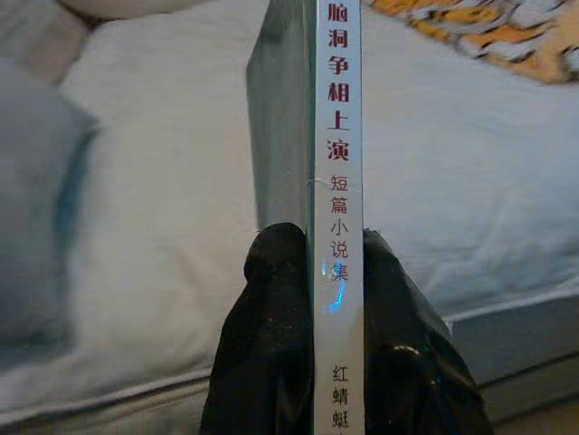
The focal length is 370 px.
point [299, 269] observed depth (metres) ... 0.074
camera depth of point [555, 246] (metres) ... 0.398
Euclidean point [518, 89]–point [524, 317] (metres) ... 0.314
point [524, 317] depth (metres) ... 0.439
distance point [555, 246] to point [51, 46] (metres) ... 1.006
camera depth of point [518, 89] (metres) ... 0.518
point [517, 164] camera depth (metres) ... 0.425
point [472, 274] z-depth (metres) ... 0.387
